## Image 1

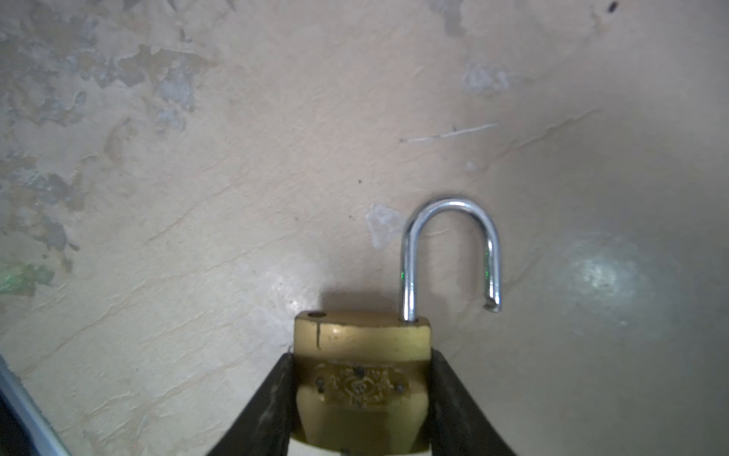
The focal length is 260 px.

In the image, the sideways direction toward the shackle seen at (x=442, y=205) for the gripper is right.
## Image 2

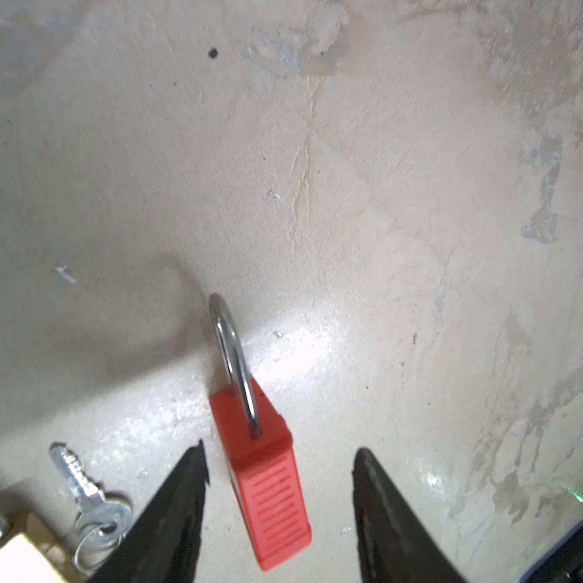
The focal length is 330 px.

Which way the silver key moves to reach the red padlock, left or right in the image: right.
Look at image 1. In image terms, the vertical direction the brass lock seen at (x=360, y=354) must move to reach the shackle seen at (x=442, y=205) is up.
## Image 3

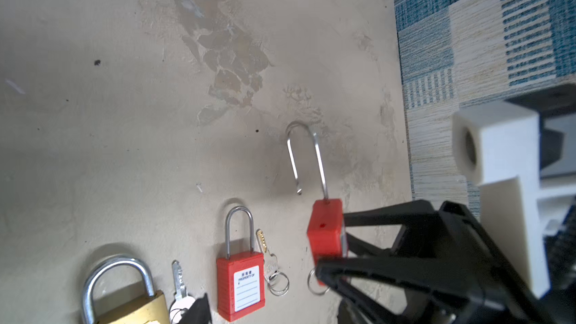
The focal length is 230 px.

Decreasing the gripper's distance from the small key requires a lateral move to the left.
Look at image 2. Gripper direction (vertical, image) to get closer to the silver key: down.
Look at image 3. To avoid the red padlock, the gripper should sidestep right.
